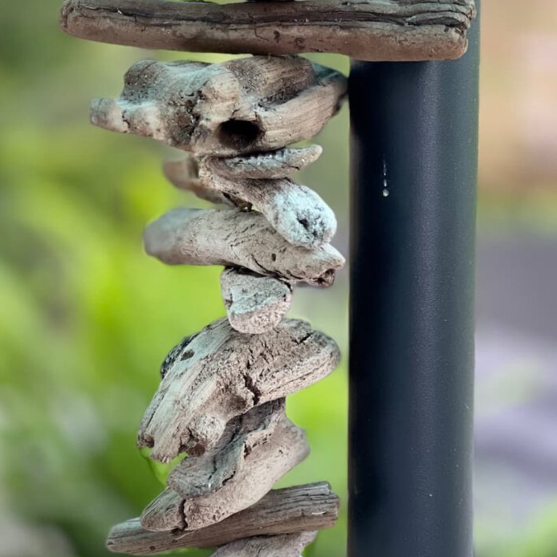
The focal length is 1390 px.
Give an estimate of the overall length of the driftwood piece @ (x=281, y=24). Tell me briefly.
My estimate is 4.8 inches.
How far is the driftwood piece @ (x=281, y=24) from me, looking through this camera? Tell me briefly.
The driftwood piece @ (x=281, y=24) sits about 16.3 inches away.
